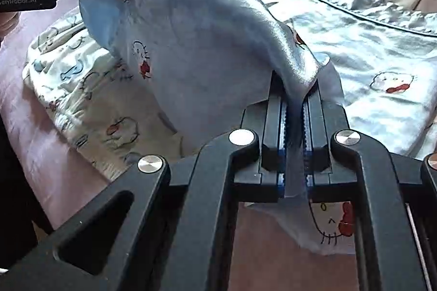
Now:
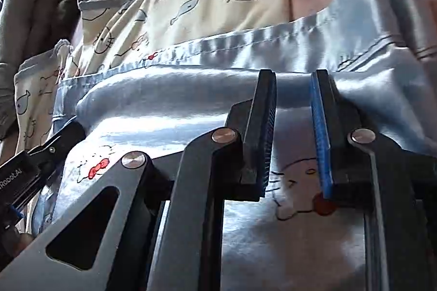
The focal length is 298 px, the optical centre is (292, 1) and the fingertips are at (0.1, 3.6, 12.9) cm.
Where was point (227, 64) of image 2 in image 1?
[371, 7]
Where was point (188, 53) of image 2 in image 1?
out of view
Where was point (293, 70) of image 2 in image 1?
[402, 24]
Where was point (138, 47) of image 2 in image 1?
out of view
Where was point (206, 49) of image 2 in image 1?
out of view
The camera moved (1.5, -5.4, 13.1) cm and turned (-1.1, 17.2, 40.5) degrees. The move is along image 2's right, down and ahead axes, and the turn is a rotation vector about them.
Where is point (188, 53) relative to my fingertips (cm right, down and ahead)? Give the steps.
In image 1: out of view, so can't triangulate
Depth ≈ 16.7 cm
Right of the camera ≈ -6.2 cm
Down from the camera ≈ 3.0 cm
From the fingertips = (right, down, depth) − fingertips = (-6.2, 3.0, 16.7) − (0.1, 3.6, 12.9) = (-6.3, -0.6, 3.8) cm
Would closing now pinch that exact spot? no
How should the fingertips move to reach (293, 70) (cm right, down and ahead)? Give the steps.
In image 1: (402, 24)
Lens distortion: small
Corrected for the turn = (402, 24) rotated by (1.1, -17.2, -40.5) degrees = (302, -25)
Parallax in y = -25 − 70 = -95 px
Pixels from centre = -25 − 1 = -26 px
Depth = (focal length × move down − pixels from centre × move ahead) ÷ parallax = (298 × (-5.4) − (-26) × 13.1) ÷ (-95) = (-1609.2 − (-340.6)) ÷ (-95) = -1268.6 ÷ (-95) = 13.4 cm
Right of the camera = (x − centre x) × depth ÷ focal length = (293 − 292) × 13.4 ÷ 298 = 0.0 cm
Down from the camera = (y − centre y) × depth ÷ focal length = (70 − 1) × 13.4 ÷ 298 = 3.1 cm
From the fingertips = (right, down, depth) − fingertips = (0.0, 3.1, 13.4) − (0.1, 3.6, 12.9) = (-0.1, -0.5, 0.5) cm
Would closing now pinch that exact spot? maybe
